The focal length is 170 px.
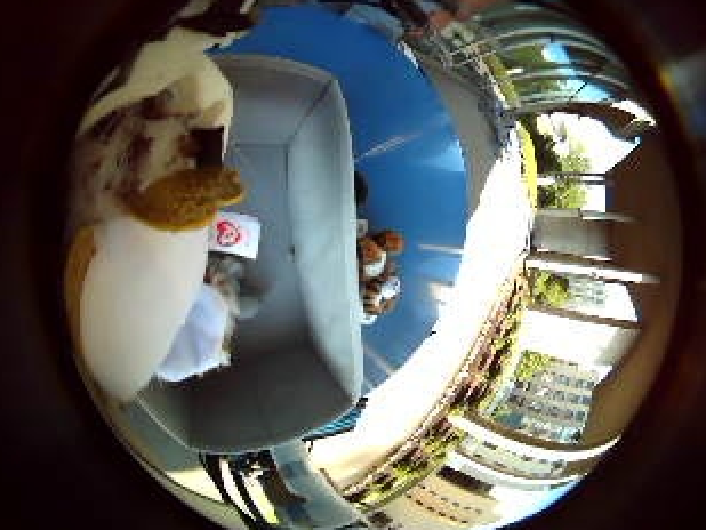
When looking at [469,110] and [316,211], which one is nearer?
[316,211]

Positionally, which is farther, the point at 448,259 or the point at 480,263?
the point at 480,263

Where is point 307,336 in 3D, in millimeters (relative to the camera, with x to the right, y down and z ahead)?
(-77, 121, 280)

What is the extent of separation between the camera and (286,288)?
0.822 feet

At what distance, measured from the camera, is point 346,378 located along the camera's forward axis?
0.184 meters

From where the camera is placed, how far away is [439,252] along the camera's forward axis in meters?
0.478

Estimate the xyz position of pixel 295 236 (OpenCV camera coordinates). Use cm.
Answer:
(-7.6, -3.6, 22.2)

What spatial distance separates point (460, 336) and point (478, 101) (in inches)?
202.09

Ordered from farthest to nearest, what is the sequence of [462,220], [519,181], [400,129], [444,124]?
[519,181] → [462,220] → [444,124] → [400,129]

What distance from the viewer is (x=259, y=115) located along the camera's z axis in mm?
119

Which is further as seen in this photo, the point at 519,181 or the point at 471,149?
the point at 519,181

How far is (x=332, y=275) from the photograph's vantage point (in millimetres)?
156

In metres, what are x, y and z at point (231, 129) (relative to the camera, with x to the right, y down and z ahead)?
(-0.139, -0.142, 0.130)

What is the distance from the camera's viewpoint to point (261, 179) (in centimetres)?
19.8

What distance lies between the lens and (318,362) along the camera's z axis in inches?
9.59

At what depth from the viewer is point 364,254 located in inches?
8.94

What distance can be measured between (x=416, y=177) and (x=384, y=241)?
238mm

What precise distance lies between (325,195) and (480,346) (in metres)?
5.487

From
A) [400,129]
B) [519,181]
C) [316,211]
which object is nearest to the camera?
[316,211]

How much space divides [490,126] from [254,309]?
5.432m

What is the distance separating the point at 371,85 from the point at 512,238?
623.2 centimetres

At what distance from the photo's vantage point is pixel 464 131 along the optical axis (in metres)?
1.860

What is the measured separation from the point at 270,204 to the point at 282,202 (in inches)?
0.64
